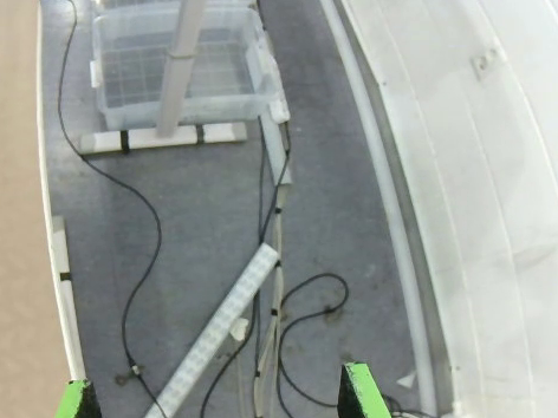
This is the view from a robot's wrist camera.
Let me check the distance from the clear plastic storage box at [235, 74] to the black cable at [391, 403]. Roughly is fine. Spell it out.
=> one hundred twenty centimetres
